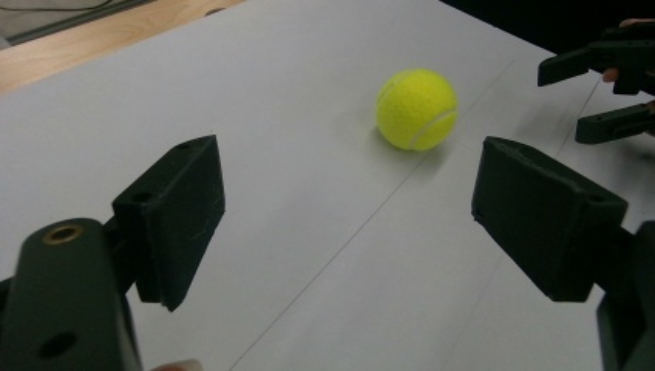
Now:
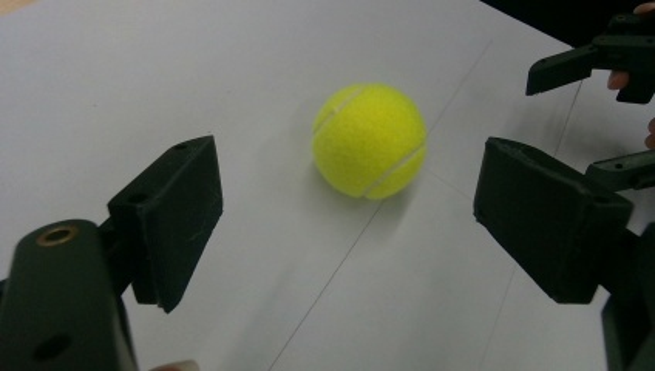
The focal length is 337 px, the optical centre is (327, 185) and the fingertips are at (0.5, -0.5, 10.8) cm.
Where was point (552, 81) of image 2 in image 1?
[557, 75]
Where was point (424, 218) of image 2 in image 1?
[455, 172]
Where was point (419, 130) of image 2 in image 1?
[452, 98]
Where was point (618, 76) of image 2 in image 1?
[610, 71]
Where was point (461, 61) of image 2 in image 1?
[488, 72]
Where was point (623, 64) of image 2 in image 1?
[612, 62]
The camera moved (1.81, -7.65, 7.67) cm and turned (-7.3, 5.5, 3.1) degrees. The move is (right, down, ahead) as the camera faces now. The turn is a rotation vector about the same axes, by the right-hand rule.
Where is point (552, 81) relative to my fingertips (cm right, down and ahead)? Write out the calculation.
Same point in image 1: (557, 75)
Lens distortion: small
With the camera's turn undone = (557, 75) rotated by (7.3, -5.5, -3.1) degrees = (516, 22)
Parallax in y = 22 − 81 = -59 px
Pixels from centre = 22 − 185 = -163 px
Depth = (focal length × move down − pixels from centre × move ahead) ÷ parallax = (337 × (-7.65) − (-163) × 7.67) ÷ (-59) = (-2578.05 − (-1250.21)) ÷ (-59) = -1327.84 ÷ (-59) = 22.5 cm
Right of the camera ≈ 15.2 cm
Down from the camera ≈ -7.1 cm
Offset = (right, down, depth) − fingertips = (15.2, -7.1, 22.5) − (0.5, -0.5, 10.8) = (14.7, -6.6, 11.7) cm
Would closing now pinch that exact spot? no
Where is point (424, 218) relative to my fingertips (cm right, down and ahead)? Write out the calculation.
Same point in image 1: (455, 172)
Lens distortion: small
With the camera's turn undone = (455, 172) rotated by (7.3, -5.5, -3.1) degrees = (419, 124)
Parallax in y = 124 − 218 = -94 px
Pixels from centre = 124 − 185 = -61 px
Depth = (focal length × move down − pixels from centre × move ahead) ÷ parallax = (337 × (-7.65) − (-61) × 7.67) ÷ (-94) = (-2578.05 − (-467.87)) ÷ (-94) = -2110.18 ÷ (-94) = 22.4 cm
Right of the camera = (x − centre x) × depth ÷ focal length = (424 − 327) × 22.4 ÷ 337 = 6.4 cm
Down from the camera = (y − centre y) × depth ÷ focal length = (218 − 185) × 22.4 ÷ 337 = 2.2 cm
Offset = (right, down, depth) − fingertips = (6.4, 2.2, 22.4) − (0.5, -0.5, 10.8) = (5.9, 2.7, 11.6) cm
Would closing now pinch that exact spot? no
